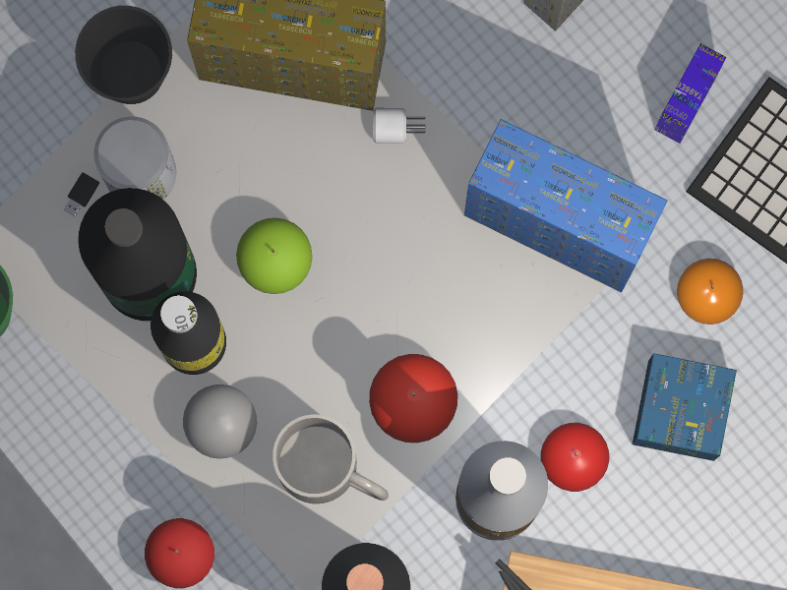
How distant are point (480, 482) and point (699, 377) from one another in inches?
10.80

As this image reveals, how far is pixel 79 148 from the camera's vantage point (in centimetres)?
329.1

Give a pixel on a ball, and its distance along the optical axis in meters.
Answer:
(219, 421), 3.194 meters

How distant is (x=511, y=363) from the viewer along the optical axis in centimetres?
326.7

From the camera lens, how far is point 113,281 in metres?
3.034

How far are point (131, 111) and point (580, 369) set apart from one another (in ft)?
1.556

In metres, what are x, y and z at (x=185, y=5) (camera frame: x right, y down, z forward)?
(-0.191, -0.267, 3.307)

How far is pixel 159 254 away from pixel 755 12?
0.642 meters

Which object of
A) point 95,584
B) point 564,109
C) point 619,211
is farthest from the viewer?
point 95,584

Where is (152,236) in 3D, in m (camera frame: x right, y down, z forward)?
(-0.201, -0.049, 3.006)

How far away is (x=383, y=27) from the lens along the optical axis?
124.82 inches

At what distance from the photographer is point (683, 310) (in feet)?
10.651

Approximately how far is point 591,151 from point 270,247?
31.4cm

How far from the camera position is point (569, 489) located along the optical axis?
3.218 metres

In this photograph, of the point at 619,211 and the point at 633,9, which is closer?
the point at 619,211

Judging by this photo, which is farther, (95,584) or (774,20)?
(95,584)

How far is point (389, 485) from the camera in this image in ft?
10.676

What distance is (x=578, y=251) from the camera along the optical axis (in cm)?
315.6

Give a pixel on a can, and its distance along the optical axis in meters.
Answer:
(135,156), 3.166 meters
